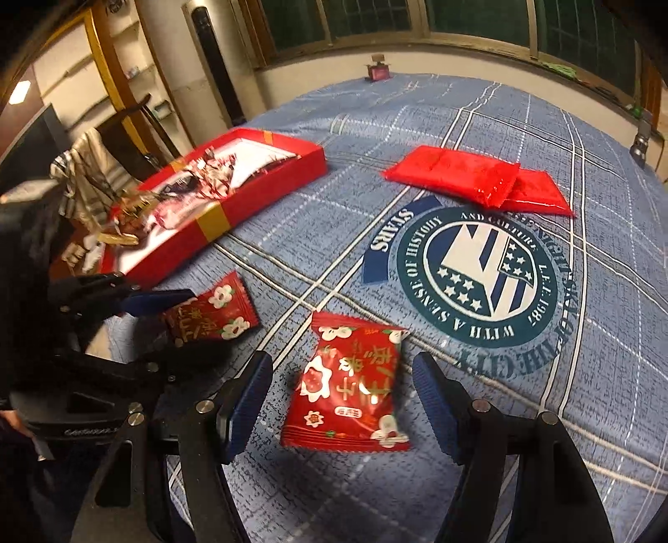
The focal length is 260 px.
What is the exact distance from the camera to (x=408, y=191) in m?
0.207

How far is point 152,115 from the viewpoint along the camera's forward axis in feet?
1.971

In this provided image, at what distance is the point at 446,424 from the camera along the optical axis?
0.071m

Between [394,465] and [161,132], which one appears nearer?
[394,465]

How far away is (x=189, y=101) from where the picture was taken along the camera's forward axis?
1.401m

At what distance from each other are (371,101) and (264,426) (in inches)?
18.16

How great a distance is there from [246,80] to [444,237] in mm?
2138

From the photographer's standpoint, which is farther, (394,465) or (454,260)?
(454,260)

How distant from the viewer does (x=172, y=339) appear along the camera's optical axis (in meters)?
0.134

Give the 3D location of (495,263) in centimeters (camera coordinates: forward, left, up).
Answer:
(15.0, -10.4, 1.6)

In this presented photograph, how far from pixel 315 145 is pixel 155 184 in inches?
11.71

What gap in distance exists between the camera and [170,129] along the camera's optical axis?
1417 mm

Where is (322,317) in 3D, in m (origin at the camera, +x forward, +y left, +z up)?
(0.138, 0.010, -0.016)

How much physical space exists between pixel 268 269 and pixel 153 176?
1.101 feet

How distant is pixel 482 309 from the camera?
0.134 metres

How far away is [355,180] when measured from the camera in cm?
23.0

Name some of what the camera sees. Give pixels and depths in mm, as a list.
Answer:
- round printed emblem (480, 267): 150 mm

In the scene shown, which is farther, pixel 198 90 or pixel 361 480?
pixel 198 90
